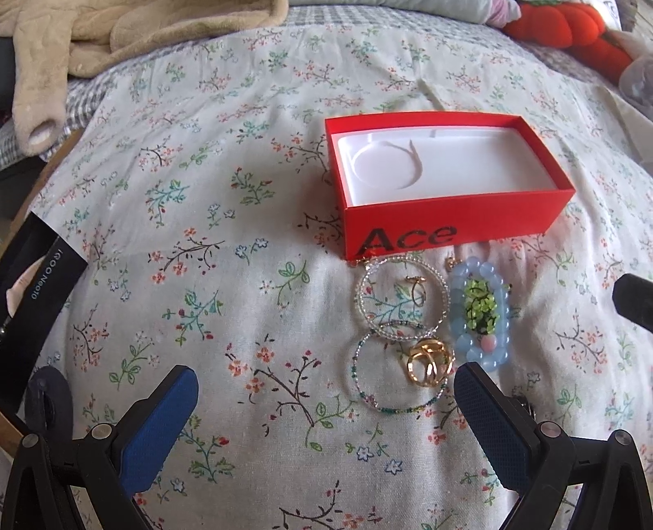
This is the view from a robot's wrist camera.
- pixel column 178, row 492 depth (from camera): 13 cm
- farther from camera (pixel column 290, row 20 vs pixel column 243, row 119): pixel column 290, row 20
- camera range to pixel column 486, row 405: 8 cm
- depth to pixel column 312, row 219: 23 cm
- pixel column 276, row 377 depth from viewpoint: 17 cm
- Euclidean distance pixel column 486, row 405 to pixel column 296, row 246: 16 cm
